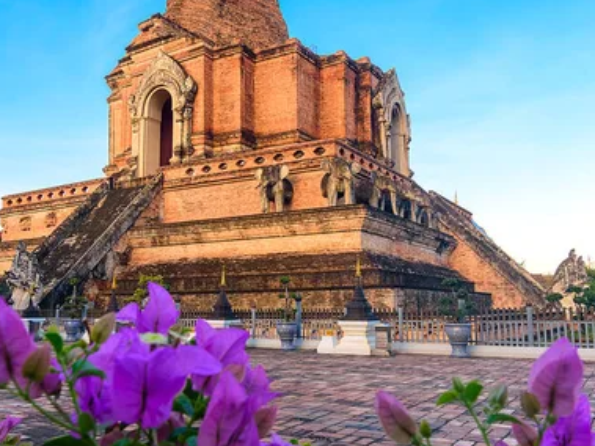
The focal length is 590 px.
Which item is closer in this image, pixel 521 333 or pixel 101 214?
pixel 521 333

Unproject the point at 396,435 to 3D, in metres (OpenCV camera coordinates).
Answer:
(0.16, 0.35, 0.98)

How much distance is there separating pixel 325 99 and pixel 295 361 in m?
16.0

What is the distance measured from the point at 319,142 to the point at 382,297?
6148mm

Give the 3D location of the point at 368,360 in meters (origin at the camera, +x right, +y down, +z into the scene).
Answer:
(1.36, 2.66, 11.49)

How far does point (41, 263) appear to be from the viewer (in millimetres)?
19687

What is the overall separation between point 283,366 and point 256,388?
945cm

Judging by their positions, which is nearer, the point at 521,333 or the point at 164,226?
the point at 521,333

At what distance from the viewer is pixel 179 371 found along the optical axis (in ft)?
2.71

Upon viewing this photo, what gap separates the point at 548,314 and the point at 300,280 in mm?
6481

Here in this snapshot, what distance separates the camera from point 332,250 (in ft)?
56.1

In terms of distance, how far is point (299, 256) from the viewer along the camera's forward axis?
17.4 m

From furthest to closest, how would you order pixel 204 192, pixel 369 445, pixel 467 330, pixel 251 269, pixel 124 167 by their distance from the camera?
pixel 124 167 → pixel 204 192 → pixel 251 269 → pixel 467 330 → pixel 369 445

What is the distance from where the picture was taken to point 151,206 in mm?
21795

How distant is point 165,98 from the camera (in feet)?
84.0

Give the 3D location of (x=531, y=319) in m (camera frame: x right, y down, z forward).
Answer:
(4.78, 1.98, 12.27)

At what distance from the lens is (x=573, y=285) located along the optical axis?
23.4m

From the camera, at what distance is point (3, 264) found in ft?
75.0

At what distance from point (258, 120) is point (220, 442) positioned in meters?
23.6

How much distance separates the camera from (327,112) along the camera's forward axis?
24.9m

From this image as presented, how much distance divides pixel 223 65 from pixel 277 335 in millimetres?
13356

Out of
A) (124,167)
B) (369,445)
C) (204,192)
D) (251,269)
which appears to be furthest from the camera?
(124,167)

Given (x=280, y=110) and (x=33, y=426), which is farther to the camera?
(x=280, y=110)
